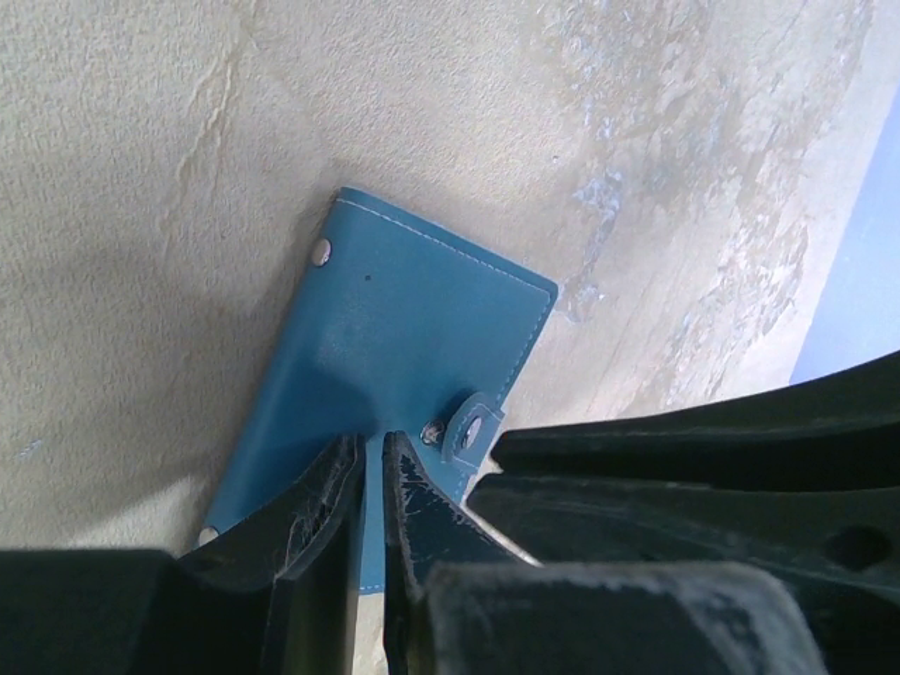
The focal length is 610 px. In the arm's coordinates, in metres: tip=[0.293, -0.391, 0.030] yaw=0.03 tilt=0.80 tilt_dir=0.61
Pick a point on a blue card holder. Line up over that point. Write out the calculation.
Blue card holder: pixel (418, 312)
Going straight down, the gripper lands at: (323, 410)
Gap right in the image ≈ 0.020 m
Gap up in the image ≈ 0.028 m
Image right, in the arm's axes = (cos(yaw), sin(yaw)) = (cos(0.03), sin(0.03)) = (1.000, 0.030)
Image up, in the arm's axes = (-sin(yaw), cos(yaw)) = (-0.030, 1.000)
Move = gap right * image right + gap up * image up = 0.020 * (1.000, 0.030) + 0.028 * (-0.030, 1.000) = (0.019, 0.029) m
New position = tip + move = (0.293, -0.391) + (0.019, 0.029) = (0.312, -0.362) m
Distance to move = sqrt(0.019^2 + 0.029^2) = 0.035 m
Lined up before moving (within 0.02 m)? 0.035 >= 0.02, so no
